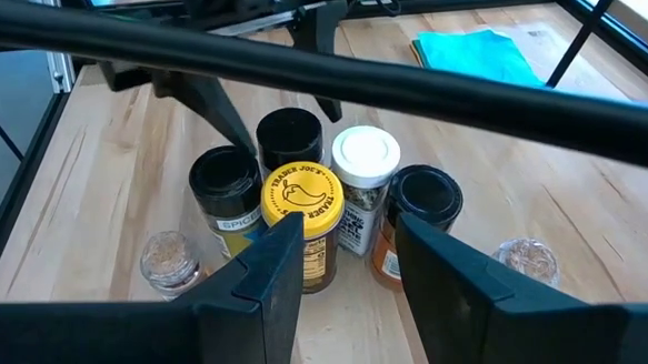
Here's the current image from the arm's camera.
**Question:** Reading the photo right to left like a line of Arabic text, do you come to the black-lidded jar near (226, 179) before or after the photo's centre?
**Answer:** After

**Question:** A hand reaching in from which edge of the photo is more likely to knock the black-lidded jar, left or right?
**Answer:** Left

